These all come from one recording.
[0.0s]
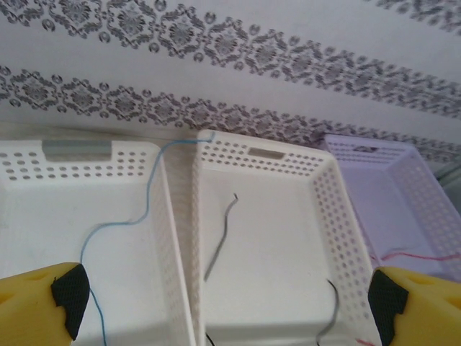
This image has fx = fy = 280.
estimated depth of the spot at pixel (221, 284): 401 mm
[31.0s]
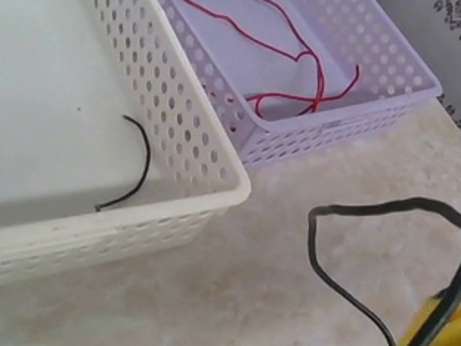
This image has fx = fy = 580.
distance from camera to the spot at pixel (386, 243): 520 mm
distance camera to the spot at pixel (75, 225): 309 mm
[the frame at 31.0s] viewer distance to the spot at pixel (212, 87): 450 mm
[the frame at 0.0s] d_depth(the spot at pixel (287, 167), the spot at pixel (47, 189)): 131 mm
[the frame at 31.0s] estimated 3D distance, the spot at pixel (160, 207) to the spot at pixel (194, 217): 49 mm
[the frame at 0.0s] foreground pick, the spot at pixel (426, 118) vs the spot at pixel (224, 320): The spot at pixel (224, 320)
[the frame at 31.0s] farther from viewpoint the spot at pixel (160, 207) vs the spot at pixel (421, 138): The spot at pixel (421, 138)
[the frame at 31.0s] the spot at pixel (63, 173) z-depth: 421 mm
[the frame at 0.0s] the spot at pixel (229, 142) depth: 460 mm
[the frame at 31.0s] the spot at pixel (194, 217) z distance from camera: 383 mm
